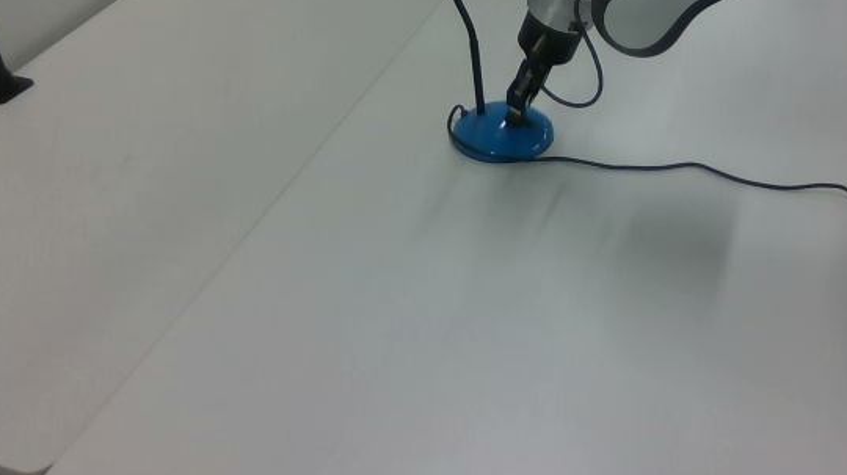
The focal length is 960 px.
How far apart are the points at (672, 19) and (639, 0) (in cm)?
3.9
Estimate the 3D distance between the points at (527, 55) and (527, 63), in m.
0.010
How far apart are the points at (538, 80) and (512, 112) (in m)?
0.069
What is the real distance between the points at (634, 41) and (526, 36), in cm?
19.5
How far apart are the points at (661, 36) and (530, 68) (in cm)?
22.1
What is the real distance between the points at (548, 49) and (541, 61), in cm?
2.0
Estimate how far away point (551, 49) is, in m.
1.142
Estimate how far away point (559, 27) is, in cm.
111.2
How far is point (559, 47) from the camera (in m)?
1.140
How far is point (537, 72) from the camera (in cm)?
116.7
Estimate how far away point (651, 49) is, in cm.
99.3
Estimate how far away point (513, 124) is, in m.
1.256
